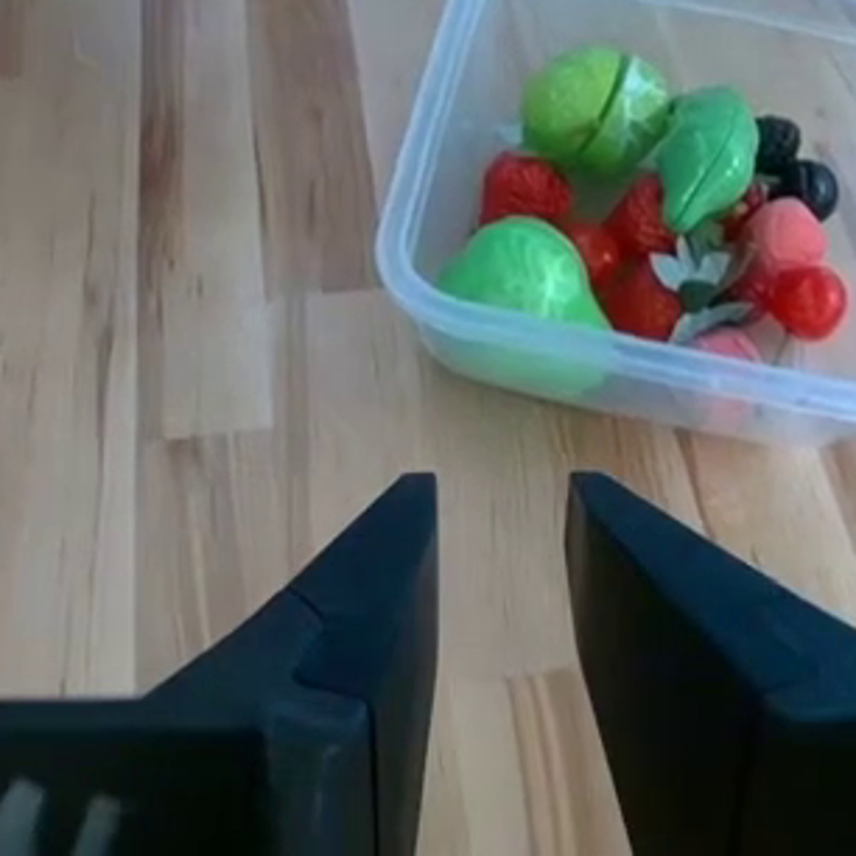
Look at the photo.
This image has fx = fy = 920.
To slide the red berry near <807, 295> toward the strawberry near <527, 188>, which way do I push it, left or right, from the camera's view?
Left.

Moving a pointer leftward across the image, is the strawberry near <527, 188> reached after the red berry?
Yes.

